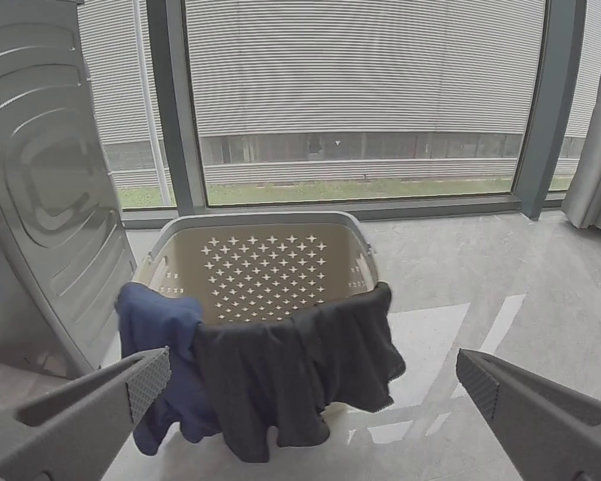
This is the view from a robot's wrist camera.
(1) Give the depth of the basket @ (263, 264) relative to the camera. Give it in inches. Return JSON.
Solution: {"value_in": 26.2}
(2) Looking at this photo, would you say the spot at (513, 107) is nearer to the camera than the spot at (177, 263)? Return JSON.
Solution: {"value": false}
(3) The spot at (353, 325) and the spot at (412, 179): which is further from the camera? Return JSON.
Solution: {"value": "spot at (412, 179)"}
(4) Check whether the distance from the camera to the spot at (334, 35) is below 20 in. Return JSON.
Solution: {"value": false}
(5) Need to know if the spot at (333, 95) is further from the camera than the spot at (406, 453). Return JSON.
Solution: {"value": true}
